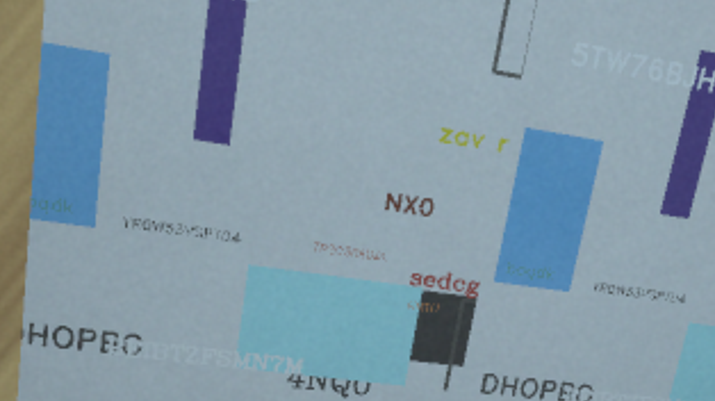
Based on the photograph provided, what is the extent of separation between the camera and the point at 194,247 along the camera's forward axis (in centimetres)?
16.1

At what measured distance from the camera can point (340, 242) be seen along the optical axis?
159mm

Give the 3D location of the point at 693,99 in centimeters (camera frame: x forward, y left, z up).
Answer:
(14.7, -7.2, 2.2)

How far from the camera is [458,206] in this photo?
0.16 m

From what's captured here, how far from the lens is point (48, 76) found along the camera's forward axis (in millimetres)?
153

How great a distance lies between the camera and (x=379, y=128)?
0.15 m

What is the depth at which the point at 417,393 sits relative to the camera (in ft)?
0.55

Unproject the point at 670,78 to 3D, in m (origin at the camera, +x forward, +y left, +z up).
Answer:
(0.146, -0.067, 0.026)

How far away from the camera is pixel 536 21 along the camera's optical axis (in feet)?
0.47

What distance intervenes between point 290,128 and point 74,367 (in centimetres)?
6.9

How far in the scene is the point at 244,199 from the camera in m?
0.16

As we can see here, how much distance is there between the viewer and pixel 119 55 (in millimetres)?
151

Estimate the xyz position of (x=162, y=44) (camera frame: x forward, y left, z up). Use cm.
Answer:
(15.0, 3.7, 3.0)
